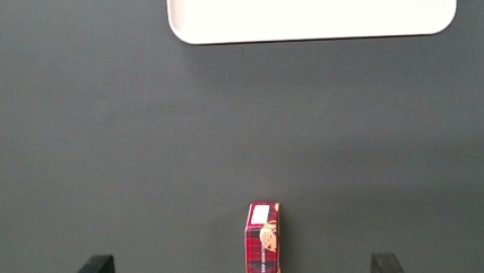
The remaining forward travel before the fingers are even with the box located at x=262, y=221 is 39.0 centimetres.
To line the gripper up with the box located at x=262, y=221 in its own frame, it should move 0.2 centimetres right and 15.3 centimetres down.
